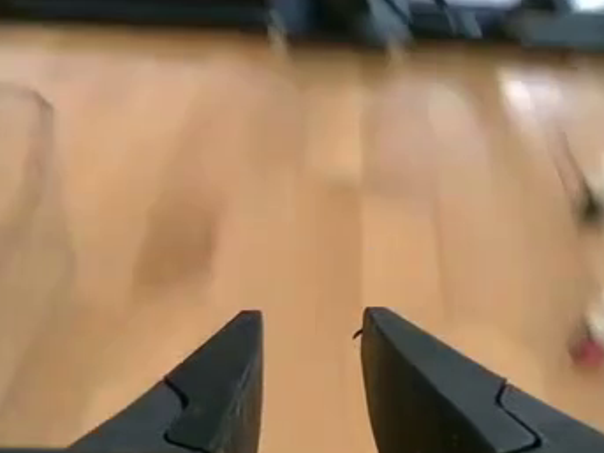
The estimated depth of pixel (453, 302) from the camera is 0.36 metres.
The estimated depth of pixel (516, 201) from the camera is 0.41 metres.
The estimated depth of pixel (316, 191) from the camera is 0.41 metres.
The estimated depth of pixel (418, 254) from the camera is 0.38 metres.
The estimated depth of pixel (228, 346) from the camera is 0.09 metres.
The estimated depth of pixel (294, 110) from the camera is 0.47 metres.
